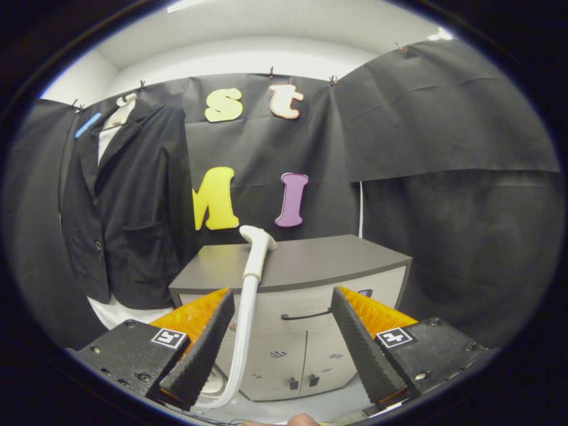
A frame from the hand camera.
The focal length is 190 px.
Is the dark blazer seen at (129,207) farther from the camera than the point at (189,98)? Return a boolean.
false
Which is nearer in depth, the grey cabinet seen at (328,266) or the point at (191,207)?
the grey cabinet seen at (328,266)
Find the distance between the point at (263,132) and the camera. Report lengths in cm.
84.1 centimetres
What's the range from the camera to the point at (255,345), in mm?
308 millimetres
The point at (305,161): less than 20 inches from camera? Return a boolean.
false
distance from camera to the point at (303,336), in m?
0.327 metres
